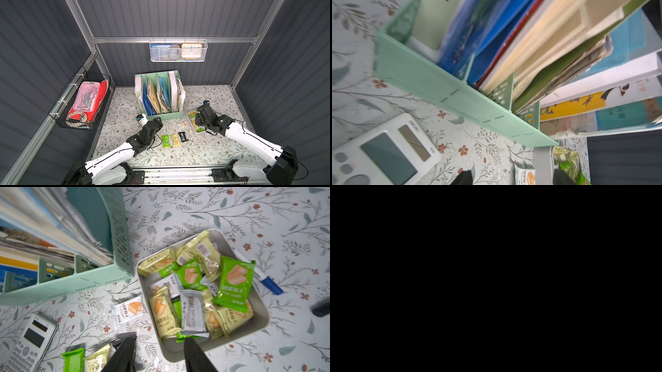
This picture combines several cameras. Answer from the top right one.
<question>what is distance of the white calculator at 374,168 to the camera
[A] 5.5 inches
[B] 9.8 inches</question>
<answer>A</answer>
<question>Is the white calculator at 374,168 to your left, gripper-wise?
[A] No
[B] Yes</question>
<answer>B</answer>
